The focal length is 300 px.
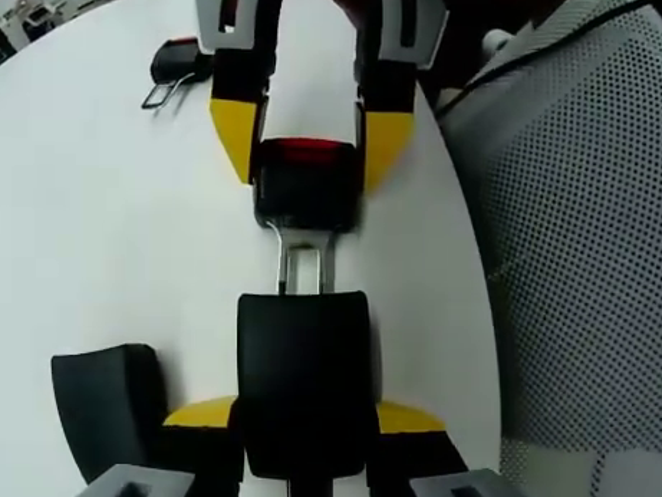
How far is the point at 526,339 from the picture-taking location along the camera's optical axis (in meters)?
0.15

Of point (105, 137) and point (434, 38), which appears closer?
point (434, 38)

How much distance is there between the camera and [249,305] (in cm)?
10.7

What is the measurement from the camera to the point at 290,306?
0.350 ft

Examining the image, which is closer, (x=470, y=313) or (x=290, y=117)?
(x=470, y=313)

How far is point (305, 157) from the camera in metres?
0.14

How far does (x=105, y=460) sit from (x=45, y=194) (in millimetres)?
191

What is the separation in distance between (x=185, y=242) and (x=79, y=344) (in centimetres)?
8.6

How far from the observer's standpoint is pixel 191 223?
14.9 centimetres

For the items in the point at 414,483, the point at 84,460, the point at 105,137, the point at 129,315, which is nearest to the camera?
the point at 414,483

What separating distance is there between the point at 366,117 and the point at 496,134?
10.6 cm

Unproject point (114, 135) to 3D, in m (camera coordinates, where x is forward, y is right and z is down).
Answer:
(0.171, -0.157, -0.085)

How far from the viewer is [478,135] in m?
0.18

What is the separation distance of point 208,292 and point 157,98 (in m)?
0.17

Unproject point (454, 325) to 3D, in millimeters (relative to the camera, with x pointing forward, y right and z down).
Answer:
(141, 63, 38)

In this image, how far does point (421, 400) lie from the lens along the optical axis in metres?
0.13

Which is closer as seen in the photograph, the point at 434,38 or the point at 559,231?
the point at 434,38

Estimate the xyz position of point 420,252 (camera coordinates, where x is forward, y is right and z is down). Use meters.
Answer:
(0.154, 0.046, 0.002)

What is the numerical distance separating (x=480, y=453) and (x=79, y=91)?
424 mm

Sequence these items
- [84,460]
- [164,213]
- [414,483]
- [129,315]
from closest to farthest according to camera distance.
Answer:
1. [414,483]
2. [84,460]
3. [129,315]
4. [164,213]

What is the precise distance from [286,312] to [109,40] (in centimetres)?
40.1

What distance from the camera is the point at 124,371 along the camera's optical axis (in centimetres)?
9.2

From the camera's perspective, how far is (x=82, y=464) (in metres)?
0.07
